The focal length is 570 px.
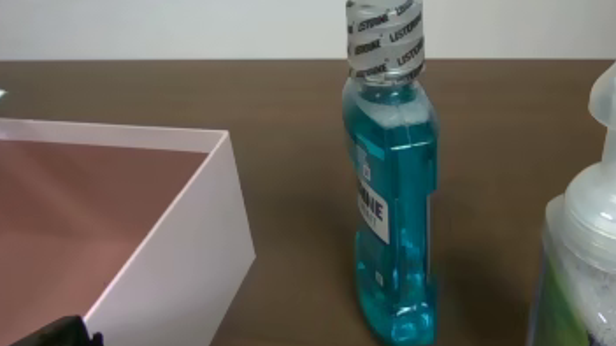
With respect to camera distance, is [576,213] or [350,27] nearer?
[576,213]

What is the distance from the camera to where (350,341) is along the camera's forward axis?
30.7 centimetres

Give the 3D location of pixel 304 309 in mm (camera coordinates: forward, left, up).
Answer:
(329, 1, -77)

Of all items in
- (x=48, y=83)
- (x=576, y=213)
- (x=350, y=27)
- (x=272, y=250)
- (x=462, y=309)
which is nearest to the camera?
(x=576, y=213)

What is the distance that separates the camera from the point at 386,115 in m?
0.226

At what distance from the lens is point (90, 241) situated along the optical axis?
402 millimetres

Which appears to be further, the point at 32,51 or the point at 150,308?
the point at 32,51

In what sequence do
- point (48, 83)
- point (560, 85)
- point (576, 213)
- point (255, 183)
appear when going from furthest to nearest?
1. point (48, 83)
2. point (560, 85)
3. point (255, 183)
4. point (576, 213)

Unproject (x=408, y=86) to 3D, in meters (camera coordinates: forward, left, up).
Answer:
(0.228, -0.041, 0.035)

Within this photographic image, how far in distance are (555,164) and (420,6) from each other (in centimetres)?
25.1

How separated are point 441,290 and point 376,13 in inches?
7.05

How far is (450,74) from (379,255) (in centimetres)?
35.5

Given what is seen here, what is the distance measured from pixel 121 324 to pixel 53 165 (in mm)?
172

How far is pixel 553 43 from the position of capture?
569 millimetres

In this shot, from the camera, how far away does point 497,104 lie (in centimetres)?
50.6

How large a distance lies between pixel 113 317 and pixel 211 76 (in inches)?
17.13

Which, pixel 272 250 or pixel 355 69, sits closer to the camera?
pixel 355 69

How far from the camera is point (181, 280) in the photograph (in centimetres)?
28.1

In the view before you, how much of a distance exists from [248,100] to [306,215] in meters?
0.203

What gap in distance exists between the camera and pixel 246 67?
0.641m

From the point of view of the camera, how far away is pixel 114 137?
0.346 metres

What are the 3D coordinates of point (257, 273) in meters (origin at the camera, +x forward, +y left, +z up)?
(0.359, 0.030, -0.061)

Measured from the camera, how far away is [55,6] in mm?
681
